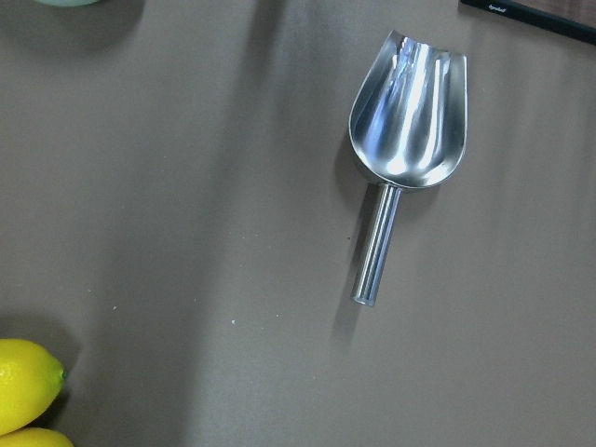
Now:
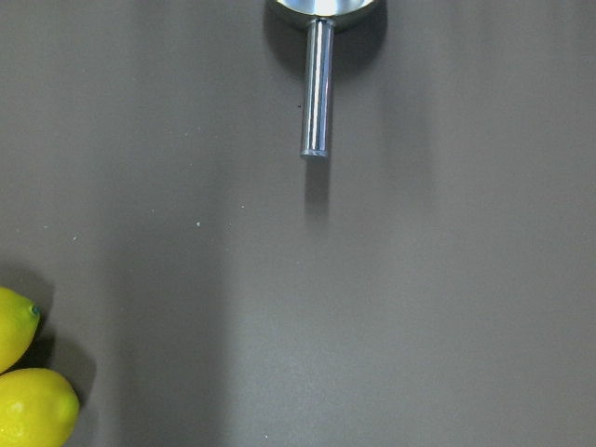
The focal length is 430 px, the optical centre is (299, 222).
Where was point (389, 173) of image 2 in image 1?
[412, 317]
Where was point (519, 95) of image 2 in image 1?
[532, 276]
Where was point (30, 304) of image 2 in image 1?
[61, 369]
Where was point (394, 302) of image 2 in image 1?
[389, 432]
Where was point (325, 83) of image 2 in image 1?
[385, 240]
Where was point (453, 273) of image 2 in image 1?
[445, 417]
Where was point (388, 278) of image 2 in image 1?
[389, 410]
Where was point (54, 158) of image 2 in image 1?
[116, 229]
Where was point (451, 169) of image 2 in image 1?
[464, 325]
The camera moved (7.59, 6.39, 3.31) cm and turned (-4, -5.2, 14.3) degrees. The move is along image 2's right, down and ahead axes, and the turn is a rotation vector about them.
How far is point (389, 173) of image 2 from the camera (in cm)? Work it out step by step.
Same point in image 1: (412, 317)
Lens distortion: small
With the camera's turn undone = (412, 317) rotated by (4, 5.2, -14.3) degrees = (470, 252)
Shift in x = 470 − 389 = 81 px
Pixels from centre = 470 − 299 = 171 px
Depth = (focal length × move right − pixels from centre × move ahead) / shift = (430 × 7.59 − 171 × 3.31) / 81 = (3263.7 − 566.01) / 81 = 2697.69 / 81 = 33.3 cm
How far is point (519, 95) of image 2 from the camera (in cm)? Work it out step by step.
Same point in image 1: (532, 276)
Lens distortion: small
With the camera's turn undone = (532, 276) rotated by (4, 5.2, -14.3) degrees = (587, 181)
Shift in y = 181 − 95 = 86 px
Pixels from centre = 181 − 222 = -41 px
Depth = (focal length × move down − pixels from centre × move ahead) / shift = (430 × 6.39 − (-41) × 3.31) / 86 = (2747.7 − (-135.71)) / 86 = 2883.41 / 86 = 33.5 cm
